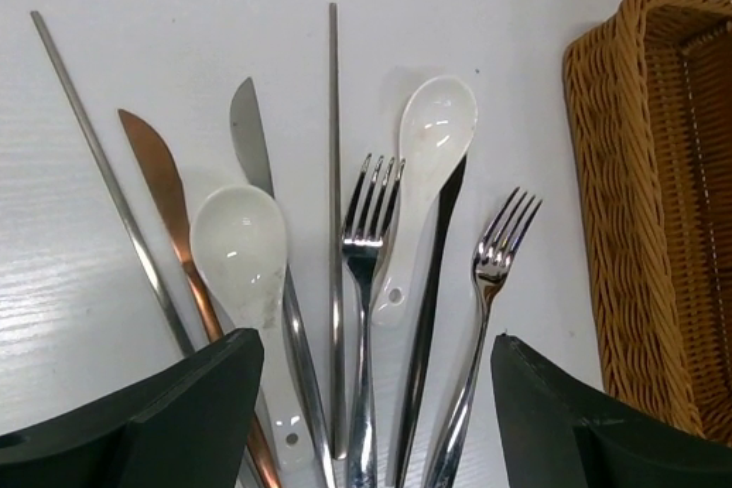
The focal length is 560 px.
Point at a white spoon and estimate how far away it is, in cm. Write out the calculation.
Location: (440, 118)
Edge pixels: (373, 321), (454, 76)
Size in pixels = sqrt((454 - 373)^2 + (321 - 76)^2) = 258 px
Real size: about 13.5 cm
Distance from the camera = focal length * real size / size in pixels = 560 * 13.5 / 258 = 29.3 cm
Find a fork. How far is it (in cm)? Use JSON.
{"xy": [370, 212], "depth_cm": 29.2}
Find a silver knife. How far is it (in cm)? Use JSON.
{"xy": [248, 135], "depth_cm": 26.5}
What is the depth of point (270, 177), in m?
0.269
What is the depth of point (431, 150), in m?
0.304
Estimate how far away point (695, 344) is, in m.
0.401
